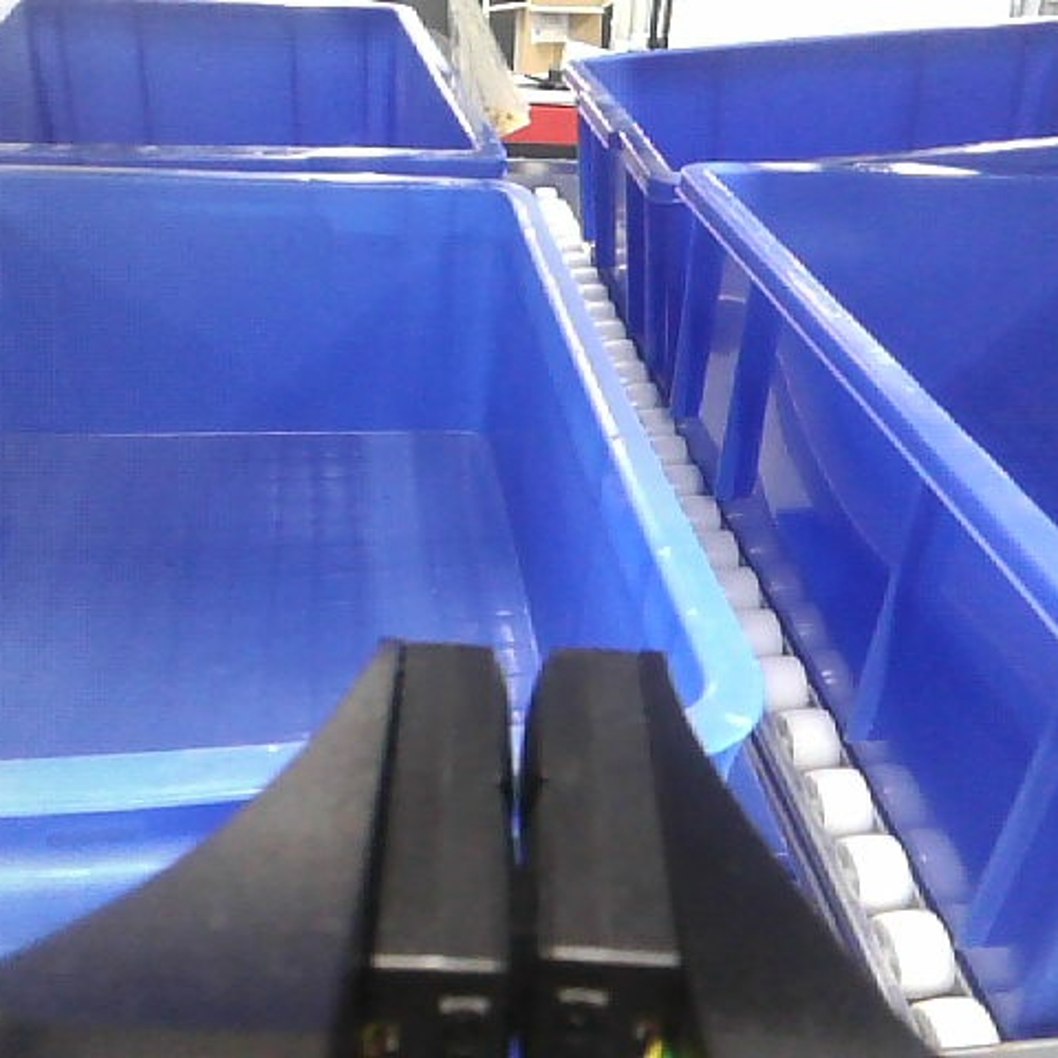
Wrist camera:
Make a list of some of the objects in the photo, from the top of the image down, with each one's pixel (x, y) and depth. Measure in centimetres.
white roller wheel: [657, 422], 69.9 cm
white roller wheel: [671, 448], 67.6 cm
white round object: [684, 479], 65.1 cm
white roller wheel: [702, 512], 62.5 cm
white roller wheel: [719, 547], 60.1 cm
white roller wheel: [741, 587], 57.4 cm
white roller wheel: [761, 627], 55.1 cm
white roller wheel: [787, 686], 51.9 cm
white roller wheel: [810, 737], 49.1 cm
white roller wheel: [838, 799], 46.1 cm
white roller wheel: [876, 867], 43.0 cm
white roller wheel: [915, 944], 39.8 cm

